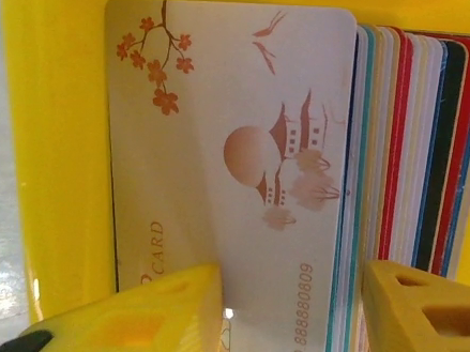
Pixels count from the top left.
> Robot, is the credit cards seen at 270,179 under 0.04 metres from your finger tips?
yes
